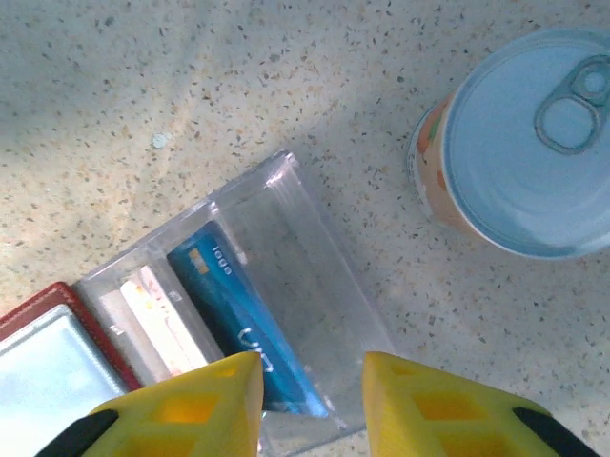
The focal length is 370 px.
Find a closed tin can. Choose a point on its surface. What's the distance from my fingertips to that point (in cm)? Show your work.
Where the fingertips would meet: at (311, 370), depth ≈ 9.3 cm
Closed tin can: at (524, 143), depth ≈ 12.5 cm
Forward = object depth − fingertip depth = 12.5 − 9.3 = 3.2 cm
Right of the fingertips ≈ 7.2 cm
Down from the fingertips ≈ -6.5 cm
Total distance = √(forward² + right² + down²) = √(3.2² + 7.2² + (-6.5)²) = 10.2 cm
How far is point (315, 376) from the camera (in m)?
0.196
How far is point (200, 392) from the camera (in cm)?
7.0
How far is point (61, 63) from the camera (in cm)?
18.8
